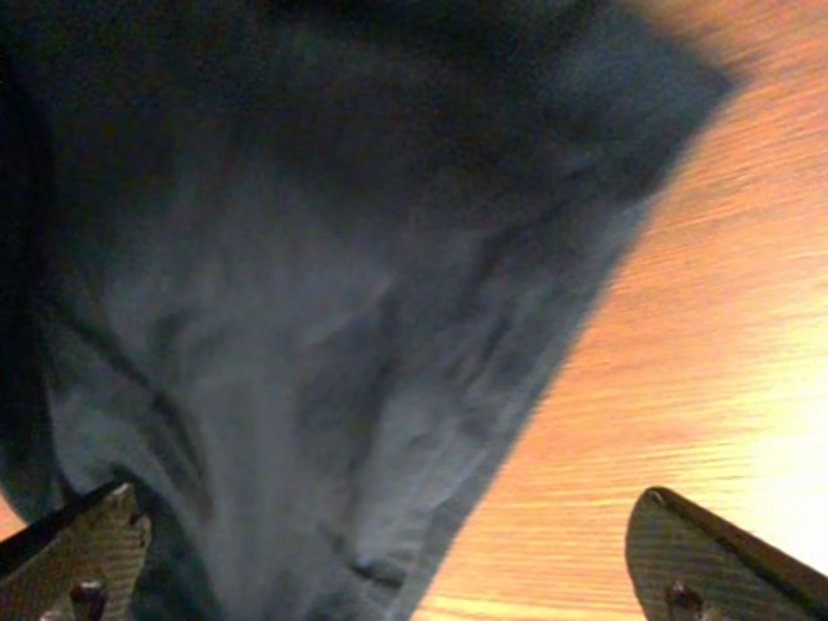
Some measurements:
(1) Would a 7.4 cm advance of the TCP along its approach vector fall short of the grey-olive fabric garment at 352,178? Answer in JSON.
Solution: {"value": true}
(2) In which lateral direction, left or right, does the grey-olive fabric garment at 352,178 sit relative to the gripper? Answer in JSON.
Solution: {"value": "left"}
